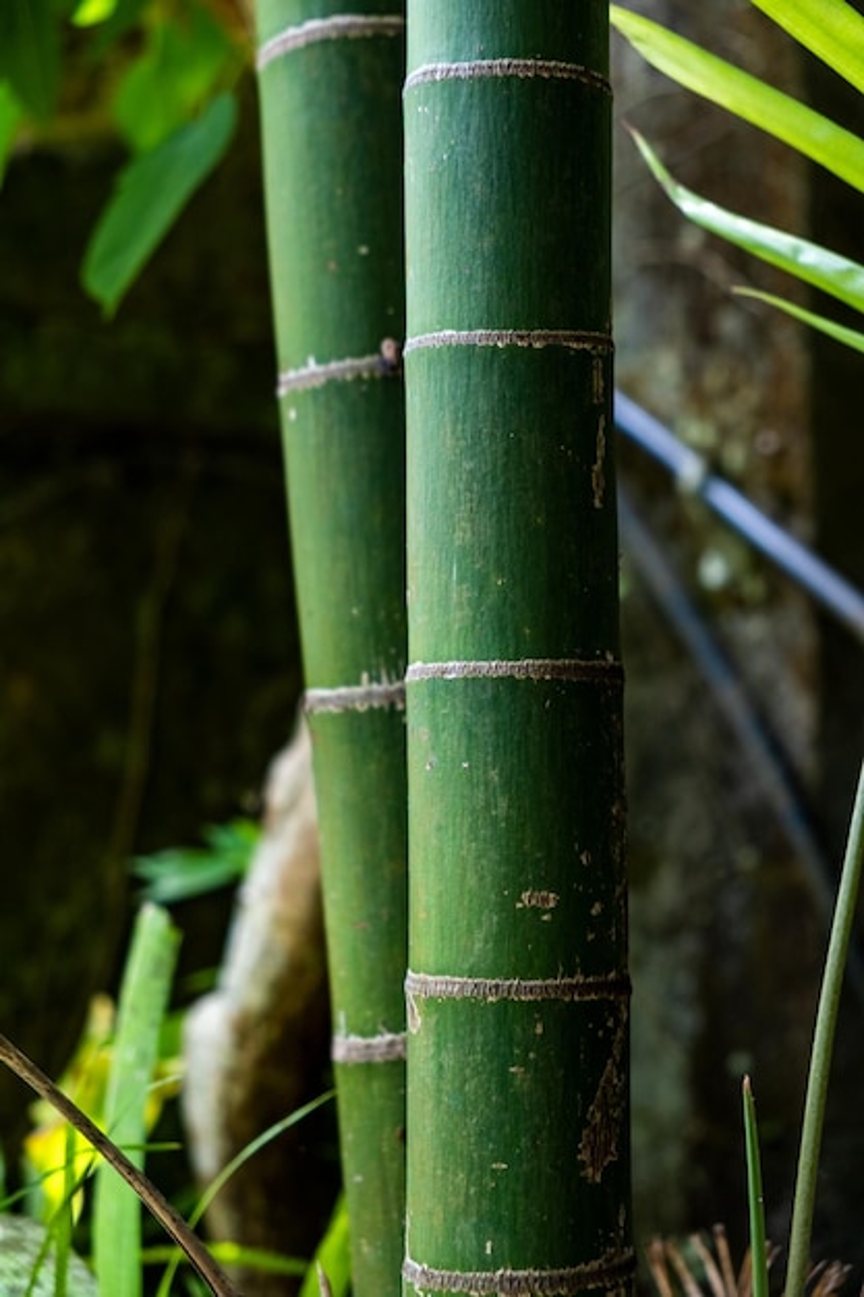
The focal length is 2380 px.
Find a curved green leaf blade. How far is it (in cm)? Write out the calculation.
Pixel: (154, 202)
Endpoints: (88, 291), (228, 96)
Size in pixels = sqrt((228 - 88)**2 + (291 - 96)**2) = 240 px
True size ~ 12.0 cm
Distance from the camera = focal length * true size / size in pixels = 2380 * 12.0 / 240 = 119.0 cm
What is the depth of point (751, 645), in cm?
138.4
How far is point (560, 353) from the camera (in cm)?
78.9
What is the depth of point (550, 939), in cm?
78.0
